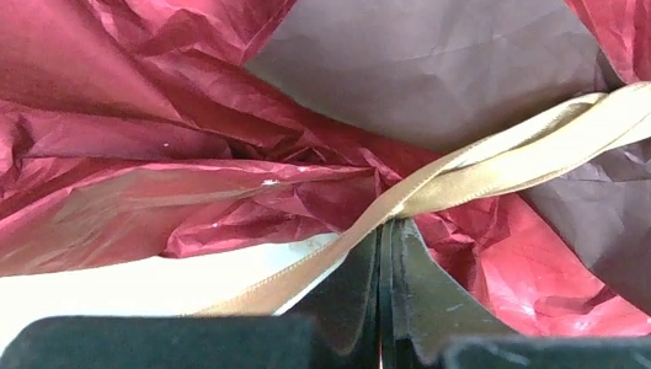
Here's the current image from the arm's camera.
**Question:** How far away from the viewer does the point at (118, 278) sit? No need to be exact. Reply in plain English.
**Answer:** 16 cm.

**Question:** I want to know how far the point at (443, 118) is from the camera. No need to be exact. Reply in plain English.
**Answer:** The depth is 12 cm.

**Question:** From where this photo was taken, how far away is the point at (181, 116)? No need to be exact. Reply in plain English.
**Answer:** Its depth is about 14 cm.

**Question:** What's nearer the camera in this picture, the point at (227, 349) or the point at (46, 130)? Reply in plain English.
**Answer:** the point at (227, 349)

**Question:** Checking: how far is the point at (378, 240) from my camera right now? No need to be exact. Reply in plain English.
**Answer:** It's 13 cm away.

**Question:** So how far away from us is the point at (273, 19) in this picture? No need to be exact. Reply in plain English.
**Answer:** 12 cm from the camera.

